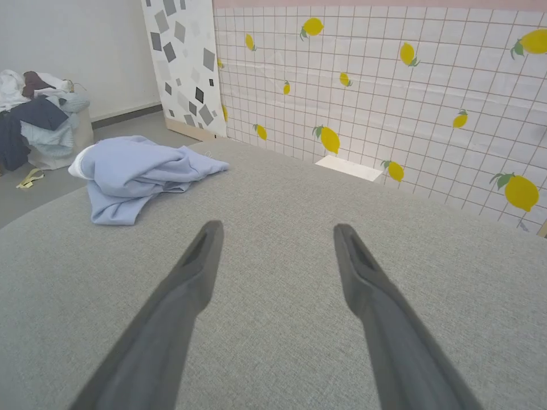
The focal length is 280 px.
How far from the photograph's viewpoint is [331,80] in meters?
0.95

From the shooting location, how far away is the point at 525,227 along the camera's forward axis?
78.7cm

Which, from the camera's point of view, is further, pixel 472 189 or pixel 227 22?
pixel 227 22

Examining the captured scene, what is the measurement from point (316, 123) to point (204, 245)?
1.03 m

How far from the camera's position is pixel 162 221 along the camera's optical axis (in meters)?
0.39

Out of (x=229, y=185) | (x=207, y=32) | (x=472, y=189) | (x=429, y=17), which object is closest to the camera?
(x=229, y=185)

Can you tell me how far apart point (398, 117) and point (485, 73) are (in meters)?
0.23

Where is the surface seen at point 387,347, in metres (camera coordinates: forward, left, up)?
(0.065, -0.026, -0.033)

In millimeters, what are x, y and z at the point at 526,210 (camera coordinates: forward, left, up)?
(768, -700, -17)

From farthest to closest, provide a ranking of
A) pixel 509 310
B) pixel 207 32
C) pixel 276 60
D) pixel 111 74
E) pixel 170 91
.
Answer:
pixel 111 74 > pixel 170 91 > pixel 207 32 > pixel 276 60 > pixel 509 310

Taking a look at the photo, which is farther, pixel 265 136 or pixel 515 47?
pixel 265 136

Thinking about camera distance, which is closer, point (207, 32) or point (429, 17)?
point (429, 17)

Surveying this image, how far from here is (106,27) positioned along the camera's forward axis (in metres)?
1.63

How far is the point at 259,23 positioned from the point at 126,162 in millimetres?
885

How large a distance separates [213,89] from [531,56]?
113.1 cm

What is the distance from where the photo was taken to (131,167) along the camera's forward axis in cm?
37.4

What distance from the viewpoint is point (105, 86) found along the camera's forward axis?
174.7 cm

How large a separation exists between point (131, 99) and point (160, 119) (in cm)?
24.4

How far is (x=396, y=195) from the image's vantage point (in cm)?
44.4

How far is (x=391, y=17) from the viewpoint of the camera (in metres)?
0.76

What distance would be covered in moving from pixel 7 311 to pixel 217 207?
26.9 centimetres

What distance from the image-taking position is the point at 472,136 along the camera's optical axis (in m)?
0.77

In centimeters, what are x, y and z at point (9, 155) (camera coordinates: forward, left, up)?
(121.7, 119.8, 22.4)
